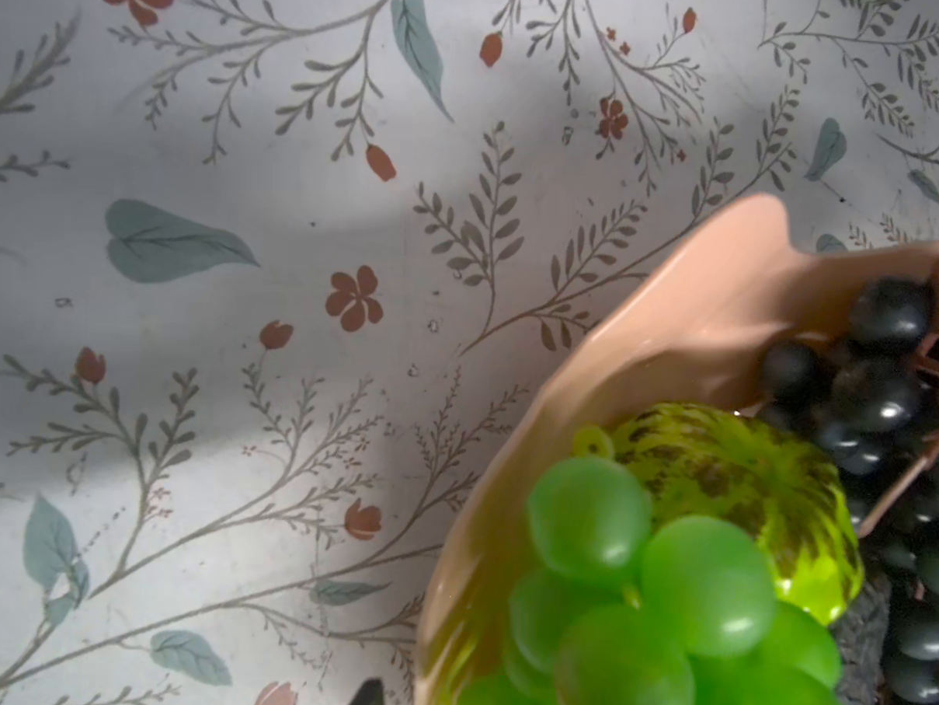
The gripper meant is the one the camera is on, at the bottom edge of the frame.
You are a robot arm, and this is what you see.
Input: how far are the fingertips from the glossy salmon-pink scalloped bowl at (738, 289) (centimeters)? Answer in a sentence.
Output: The glossy salmon-pink scalloped bowl at (738, 289) is 10.6 cm away.
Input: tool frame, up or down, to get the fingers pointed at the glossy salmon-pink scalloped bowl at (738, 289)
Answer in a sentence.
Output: In the gripper's own frame, pointing straight at the glossy salmon-pink scalloped bowl at (738, 289) requires the gripper to move up.
